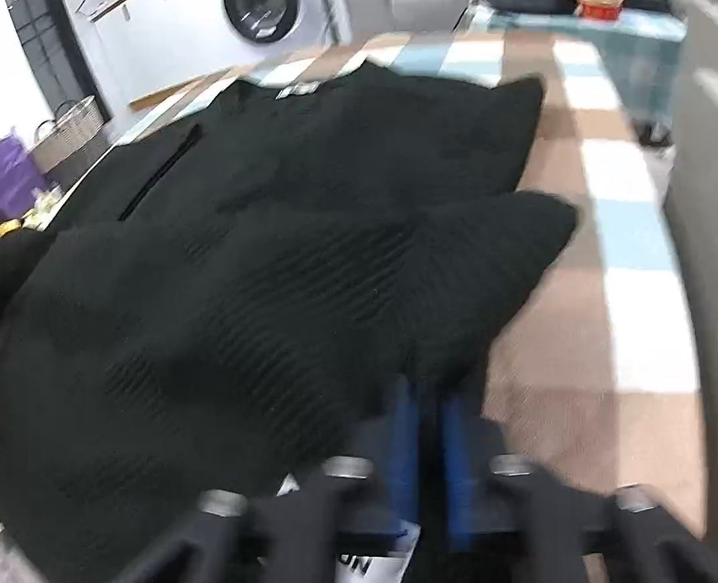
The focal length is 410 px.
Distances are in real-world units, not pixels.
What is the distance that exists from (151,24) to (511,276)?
9.422ft

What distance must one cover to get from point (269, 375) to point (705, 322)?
261 mm

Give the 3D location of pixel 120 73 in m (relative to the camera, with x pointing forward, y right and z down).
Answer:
(2.306, -1.831, -1.573)

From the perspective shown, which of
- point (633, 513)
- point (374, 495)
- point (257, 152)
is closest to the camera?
point (633, 513)

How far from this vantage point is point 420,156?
239 millimetres

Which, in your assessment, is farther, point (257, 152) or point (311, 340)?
point (257, 152)

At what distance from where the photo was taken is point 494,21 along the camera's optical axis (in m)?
0.772

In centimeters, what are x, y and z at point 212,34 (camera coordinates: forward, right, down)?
(193.6, -92.3, -149.3)

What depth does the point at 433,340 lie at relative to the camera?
0.134 m

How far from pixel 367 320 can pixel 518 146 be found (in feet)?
0.520

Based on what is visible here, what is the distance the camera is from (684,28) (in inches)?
25.30

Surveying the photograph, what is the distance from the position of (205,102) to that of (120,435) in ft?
1.608

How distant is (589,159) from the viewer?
21.9 cm

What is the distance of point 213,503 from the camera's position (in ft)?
0.224

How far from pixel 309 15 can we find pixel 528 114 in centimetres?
189.9

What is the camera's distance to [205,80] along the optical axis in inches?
24.04

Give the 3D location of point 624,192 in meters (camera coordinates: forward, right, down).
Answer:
(0.193, 0.151, -0.058)

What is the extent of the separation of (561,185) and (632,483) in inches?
6.65

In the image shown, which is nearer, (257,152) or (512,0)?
(257,152)

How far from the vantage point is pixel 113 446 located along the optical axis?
154 millimetres

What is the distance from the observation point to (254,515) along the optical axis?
0.225 feet

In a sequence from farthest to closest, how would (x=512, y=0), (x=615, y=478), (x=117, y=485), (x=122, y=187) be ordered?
(x=512, y=0), (x=122, y=187), (x=117, y=485), (x=615, y=478)

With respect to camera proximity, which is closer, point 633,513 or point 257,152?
point 633,513
